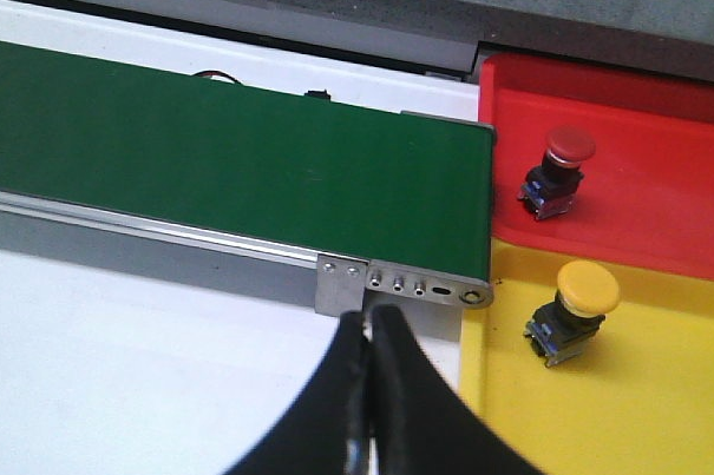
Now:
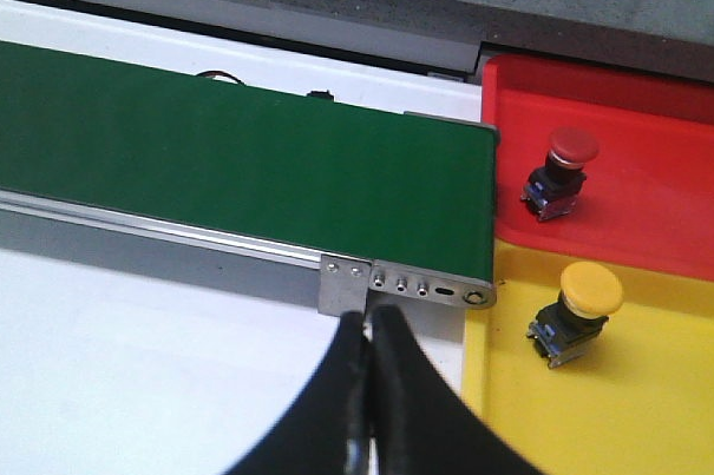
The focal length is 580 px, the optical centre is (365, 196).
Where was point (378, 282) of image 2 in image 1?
[375, 281]
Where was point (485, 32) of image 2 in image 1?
[483, 31]
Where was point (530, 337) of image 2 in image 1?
[527, 336]
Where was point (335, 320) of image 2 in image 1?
[334, 319]
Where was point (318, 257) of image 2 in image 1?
[314, 257]
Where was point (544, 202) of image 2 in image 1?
[541, 201]
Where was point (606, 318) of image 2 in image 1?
[603, 317]
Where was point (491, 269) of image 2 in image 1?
[488, 268]
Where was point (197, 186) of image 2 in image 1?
[194, 186]
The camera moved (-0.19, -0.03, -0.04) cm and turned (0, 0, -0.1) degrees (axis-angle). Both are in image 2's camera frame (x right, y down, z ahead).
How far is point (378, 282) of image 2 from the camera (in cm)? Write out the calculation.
Match in image 1: (375, 281)
Lens distortion: small
With the camera's turn undone = (375, 281) rotated by (0, 0, 0.1) degrees = (375, 281)
Shift in x = 375 - 378 = -3 px, too small to triangulate
Estimated depth: about 37.4 cm
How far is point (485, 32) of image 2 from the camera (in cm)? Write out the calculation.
Match in image 1: (483, 31)
Lens distortion: small
With the camera's turn undone = (483, 31) rotated by (0, 0, 0.1) degrees = (483, 31)
Shift in x = 483 - 485 = -2 px, too small to triangulate
Estimated depth: about 56.5 cm
